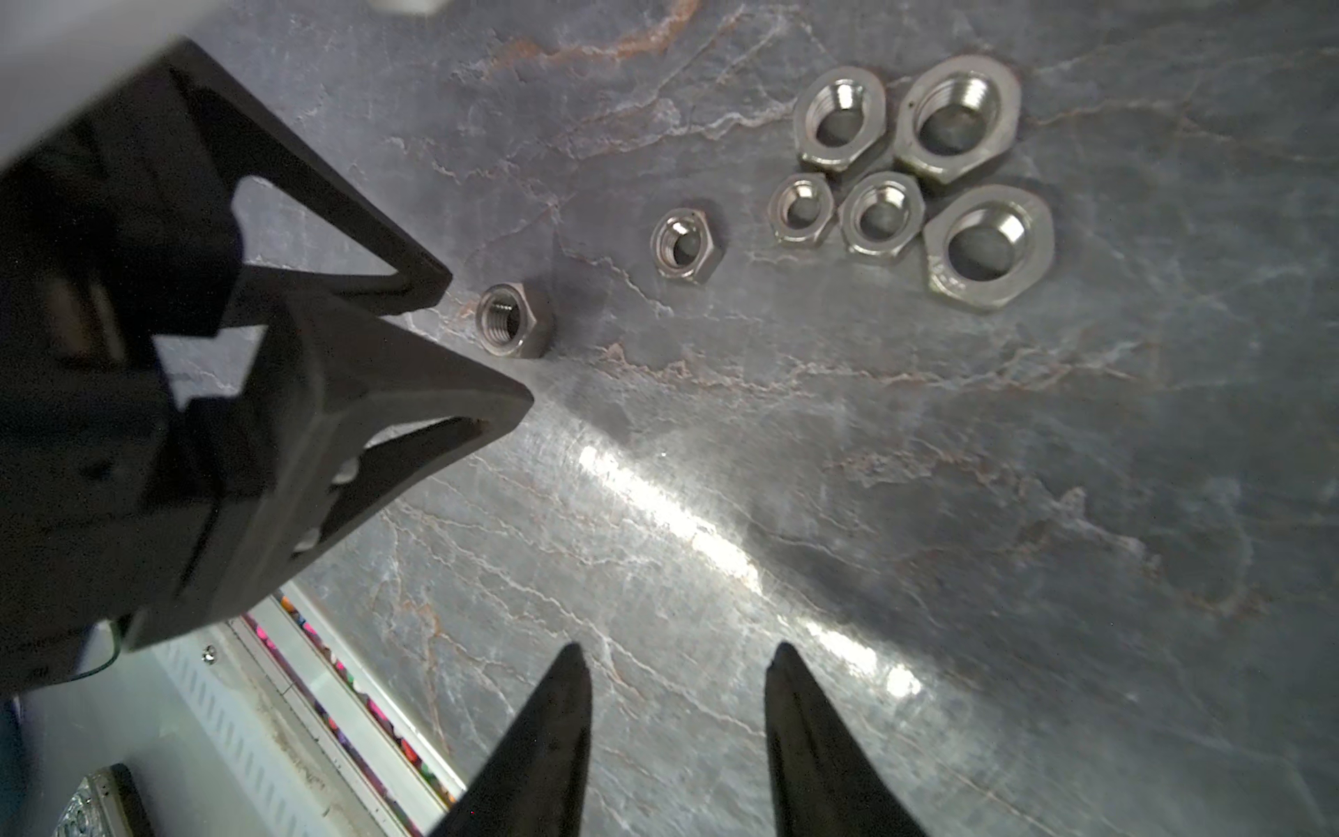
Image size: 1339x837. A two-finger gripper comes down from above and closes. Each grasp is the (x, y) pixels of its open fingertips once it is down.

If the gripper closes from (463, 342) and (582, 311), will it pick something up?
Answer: Yes

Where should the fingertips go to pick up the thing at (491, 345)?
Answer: [[512, 391], [526, 253]]

